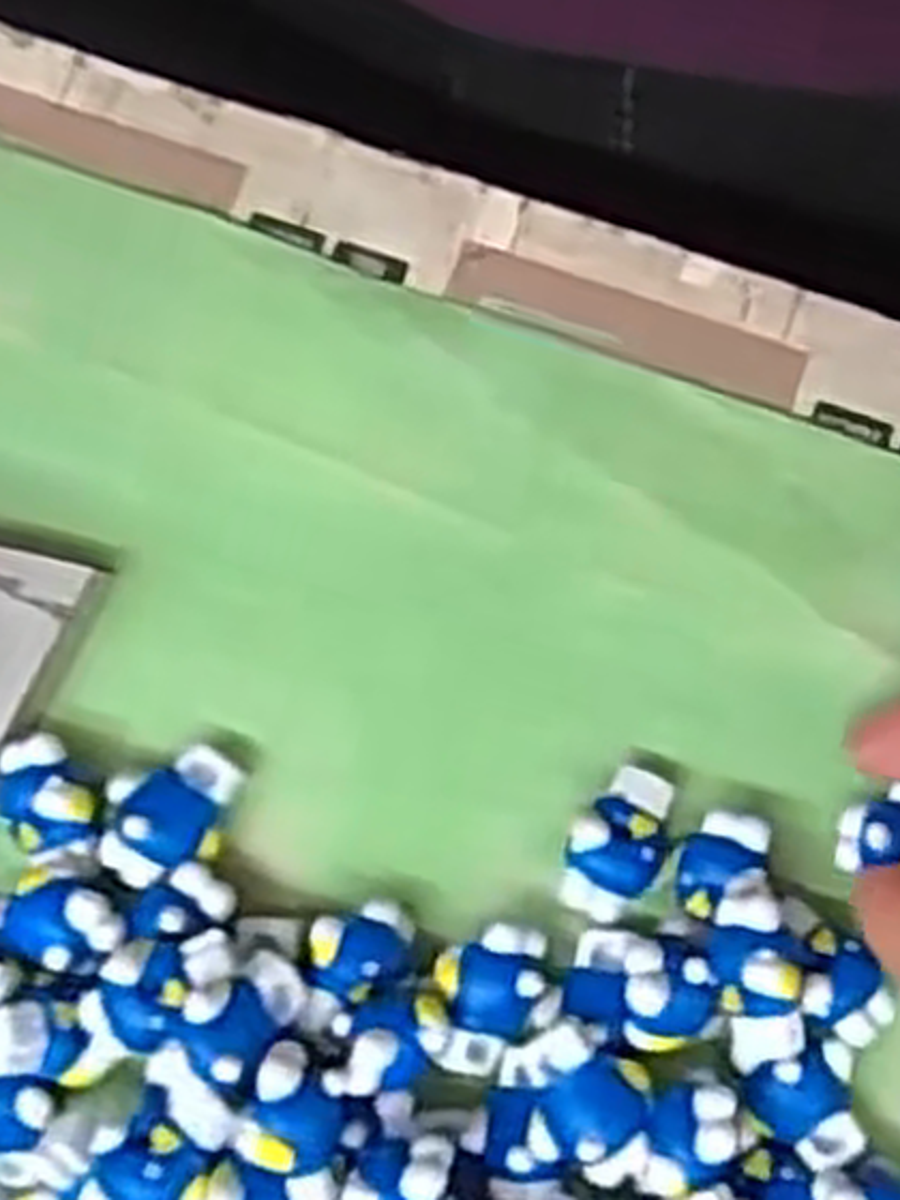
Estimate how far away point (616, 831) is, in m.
0.238
